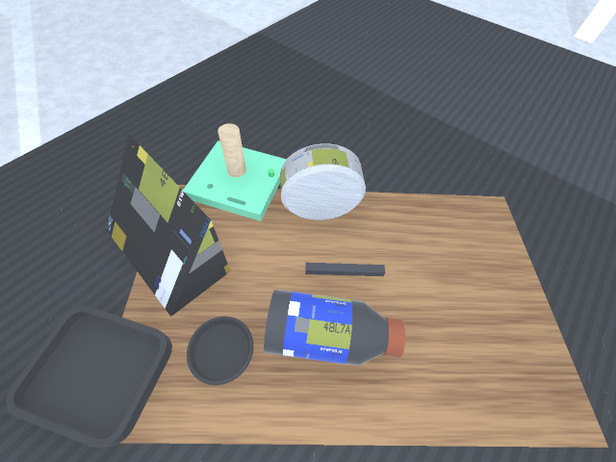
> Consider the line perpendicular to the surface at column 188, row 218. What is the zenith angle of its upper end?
54°
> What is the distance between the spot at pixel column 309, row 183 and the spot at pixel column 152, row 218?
144 mm
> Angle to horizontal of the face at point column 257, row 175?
0°
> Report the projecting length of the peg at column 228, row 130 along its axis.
58 mm
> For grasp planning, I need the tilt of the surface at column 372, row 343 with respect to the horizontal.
44°
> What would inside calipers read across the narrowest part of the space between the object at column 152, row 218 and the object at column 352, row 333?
56 mm
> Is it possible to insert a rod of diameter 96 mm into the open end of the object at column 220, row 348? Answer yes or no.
no
